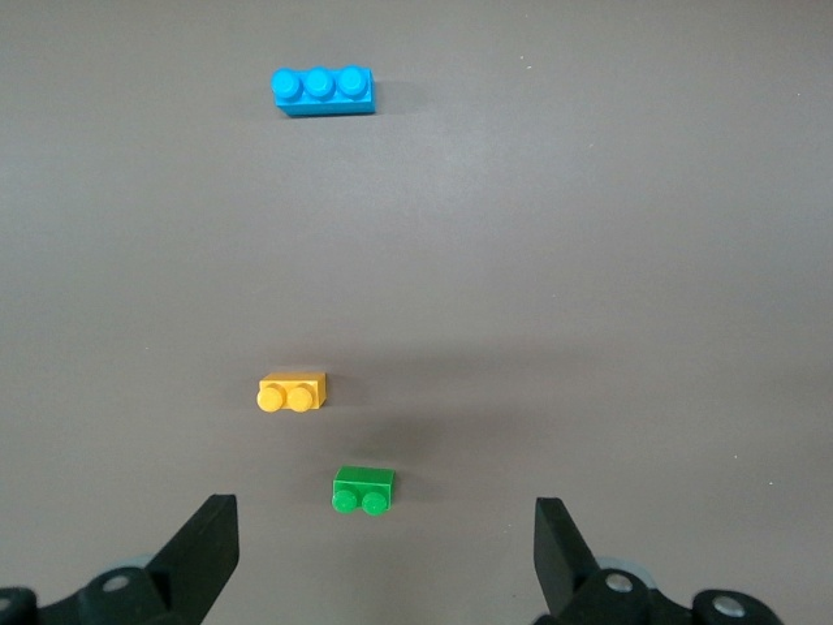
Depth-wise, along the approach, the yellow block near x=296, y=391 lies in front of the fingers by 35 centimetres.
The yellow block near x=296, y=391 is positioned to the gripper's left.
